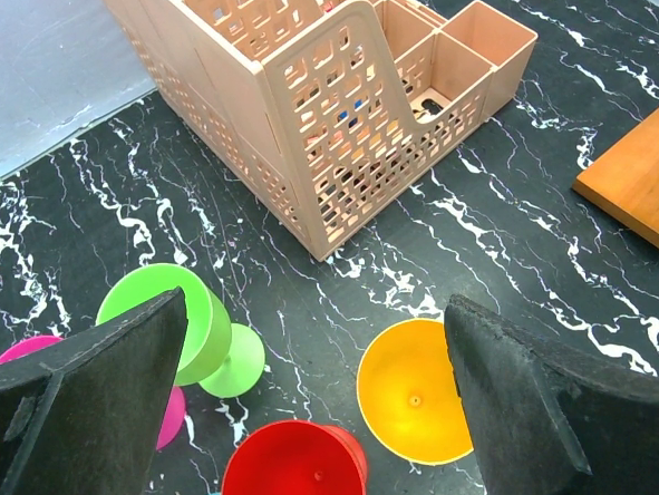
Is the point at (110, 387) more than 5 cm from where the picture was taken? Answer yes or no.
Yes
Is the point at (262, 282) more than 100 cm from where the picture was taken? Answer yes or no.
No
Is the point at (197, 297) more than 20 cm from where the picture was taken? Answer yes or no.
Yes
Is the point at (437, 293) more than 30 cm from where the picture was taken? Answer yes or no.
Yes
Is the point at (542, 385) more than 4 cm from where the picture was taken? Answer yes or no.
Yes
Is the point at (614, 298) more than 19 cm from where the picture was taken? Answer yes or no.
Yes
